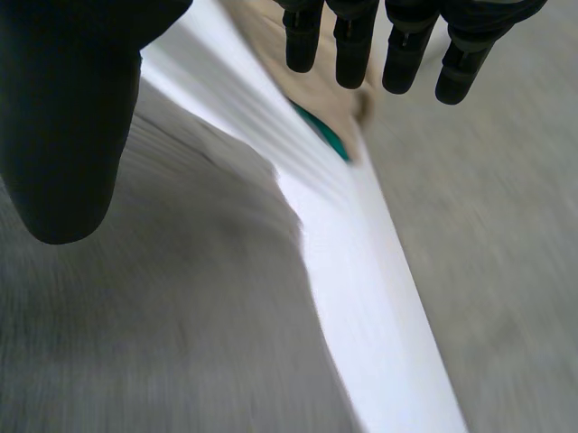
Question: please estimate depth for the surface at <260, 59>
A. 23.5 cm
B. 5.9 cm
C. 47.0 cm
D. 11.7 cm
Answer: C.

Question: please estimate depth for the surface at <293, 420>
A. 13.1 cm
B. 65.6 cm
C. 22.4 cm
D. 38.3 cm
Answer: C.

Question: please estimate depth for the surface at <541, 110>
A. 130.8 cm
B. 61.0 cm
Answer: B.

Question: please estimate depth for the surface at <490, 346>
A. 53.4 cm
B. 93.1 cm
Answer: A.

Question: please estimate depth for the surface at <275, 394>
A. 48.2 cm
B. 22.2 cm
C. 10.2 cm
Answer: B.

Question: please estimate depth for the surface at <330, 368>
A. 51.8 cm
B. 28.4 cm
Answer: B.

